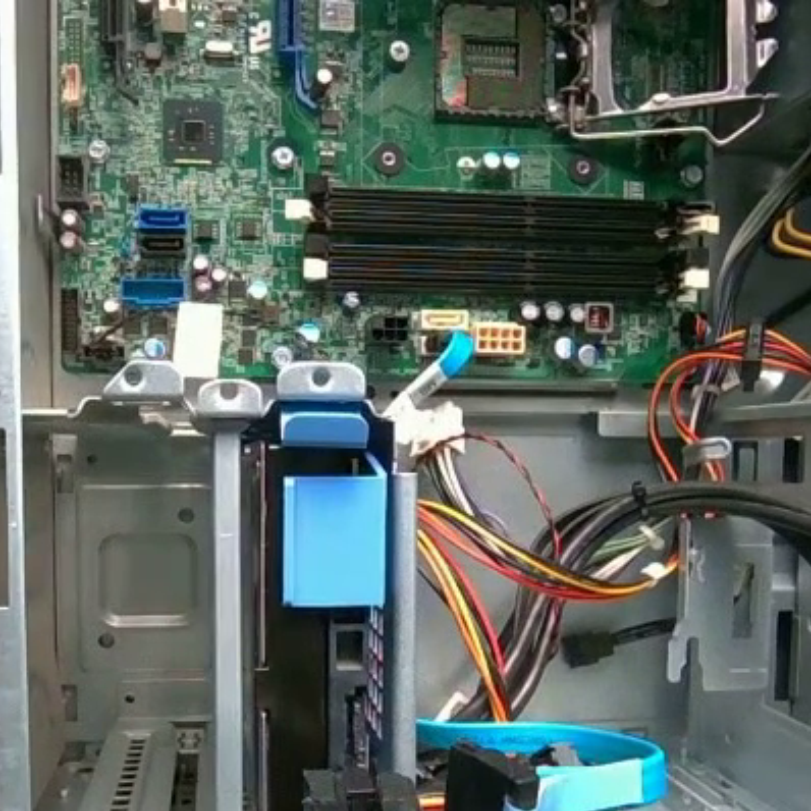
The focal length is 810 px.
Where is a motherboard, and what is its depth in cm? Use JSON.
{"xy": [353, 182], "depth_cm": 30.1}
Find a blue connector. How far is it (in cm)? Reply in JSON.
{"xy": [164, 290], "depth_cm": 29.2}
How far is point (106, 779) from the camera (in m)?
0.262
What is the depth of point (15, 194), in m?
0.146
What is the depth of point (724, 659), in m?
0.281
